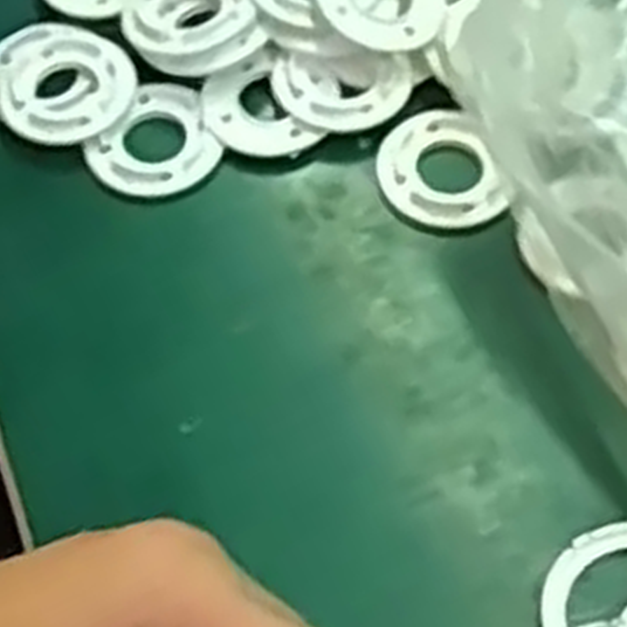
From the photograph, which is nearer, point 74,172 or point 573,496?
point 573,496

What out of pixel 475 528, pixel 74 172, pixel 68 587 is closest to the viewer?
pixel 68 587

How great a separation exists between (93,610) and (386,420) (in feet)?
0.47

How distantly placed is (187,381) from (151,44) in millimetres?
115

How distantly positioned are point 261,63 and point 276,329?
97mm

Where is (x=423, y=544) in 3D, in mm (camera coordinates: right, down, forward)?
(30, 63, 381)

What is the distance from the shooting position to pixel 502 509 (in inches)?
15.21

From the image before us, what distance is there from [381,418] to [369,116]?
10.5cm

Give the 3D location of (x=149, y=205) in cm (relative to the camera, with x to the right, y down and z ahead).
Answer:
(-5.2, -3.5, 44.1)

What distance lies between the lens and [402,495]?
389mm

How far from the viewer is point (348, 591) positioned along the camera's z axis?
37.4 centimetres

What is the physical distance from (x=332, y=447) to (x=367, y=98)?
120mm

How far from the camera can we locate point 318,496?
1.276 ft

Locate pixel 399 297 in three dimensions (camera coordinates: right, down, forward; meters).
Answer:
(0.026, -0.005, 0.422)

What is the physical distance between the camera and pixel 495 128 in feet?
1.30

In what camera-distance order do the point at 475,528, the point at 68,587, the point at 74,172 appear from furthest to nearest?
1. the point at 74,172
2. the point at 475,528
3. the point at 68,587

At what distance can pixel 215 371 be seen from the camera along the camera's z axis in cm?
41.0

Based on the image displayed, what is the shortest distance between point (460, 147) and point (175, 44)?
0.10m

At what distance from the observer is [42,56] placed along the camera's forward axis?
0.46 metres

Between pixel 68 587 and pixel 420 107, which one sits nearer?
pixel 68 587

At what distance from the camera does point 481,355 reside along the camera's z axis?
0.41 metres

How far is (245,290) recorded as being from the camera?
16.70 inches

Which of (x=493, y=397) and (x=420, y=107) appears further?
(x=420, y=107)
